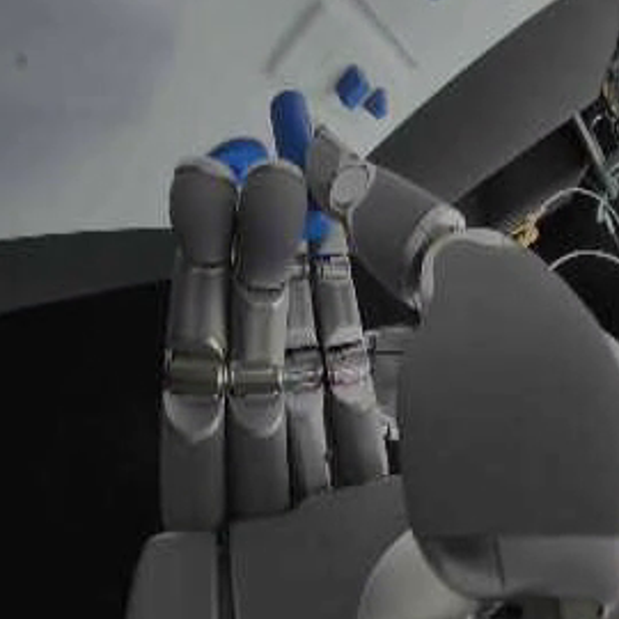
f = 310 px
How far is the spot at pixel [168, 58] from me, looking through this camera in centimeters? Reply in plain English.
The z-distance from the camera to the spot at pixel [168, 58] is 14.4 cm.
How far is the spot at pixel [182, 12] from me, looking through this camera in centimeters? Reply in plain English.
The z-distance from the camera to the spot at pixel [182, 12] is 12.5 cm.
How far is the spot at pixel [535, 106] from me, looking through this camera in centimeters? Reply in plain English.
The z-distance from the camera to the spot at pixel [535, 106] is 35.7 cm.
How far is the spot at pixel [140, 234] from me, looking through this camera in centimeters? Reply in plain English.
The z-distance from the camera to the spot at pixel [140, 234] is 27.5 cm.
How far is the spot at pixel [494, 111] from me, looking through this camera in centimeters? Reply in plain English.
The z-distance from the camera to the spot at pixel [494, 111] is 34.0 cm.
